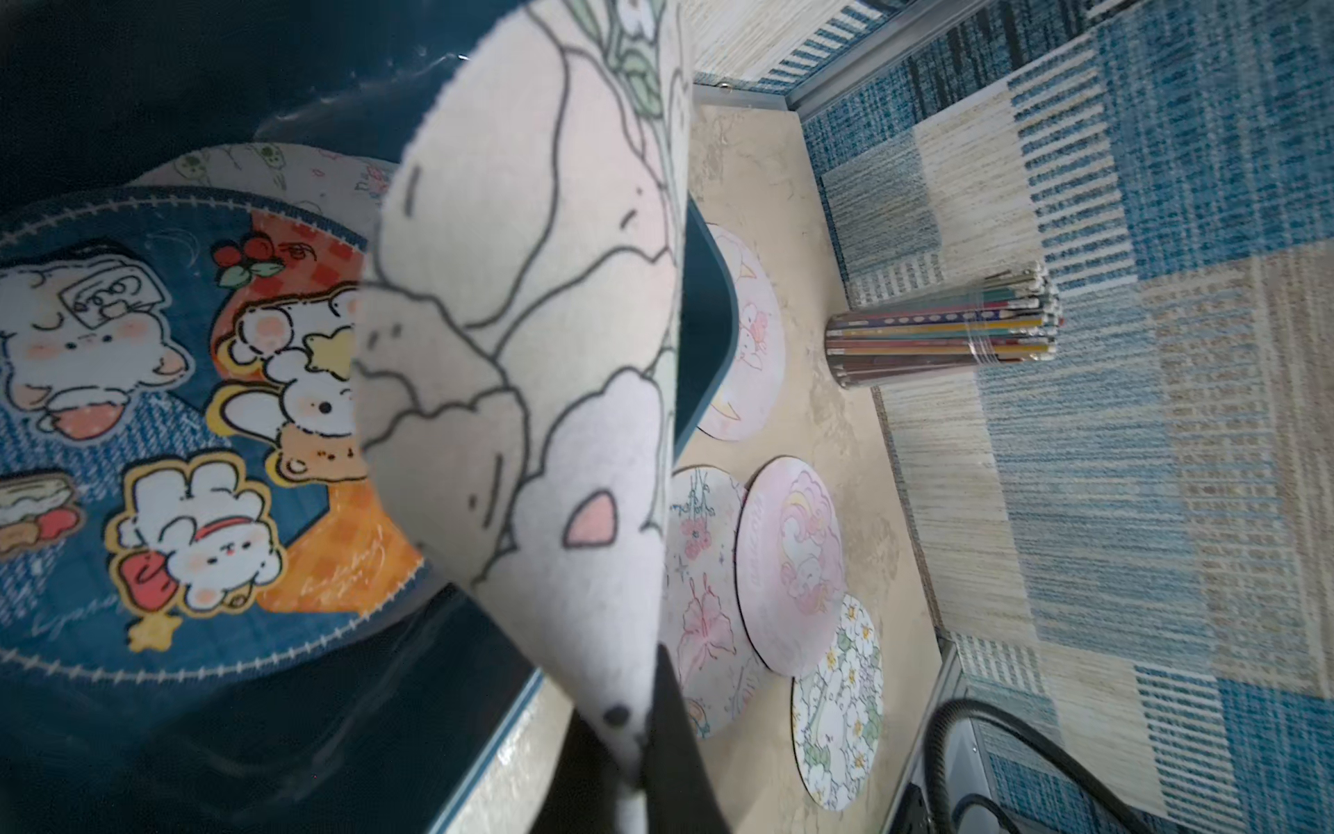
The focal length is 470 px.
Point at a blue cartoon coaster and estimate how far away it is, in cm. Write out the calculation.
Location: (206, 551)
Opposite edges: (211, 189), (211, 679)
Size in the image = 679 - 189 = 490 px
Physical size ~ 17.6 cm
Distance = focal length * physical size / size in the image = 470 * 17.6 / 490 = 16.9 cm
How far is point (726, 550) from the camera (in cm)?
37.0
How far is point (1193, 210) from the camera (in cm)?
40.1
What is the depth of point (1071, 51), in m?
0.42
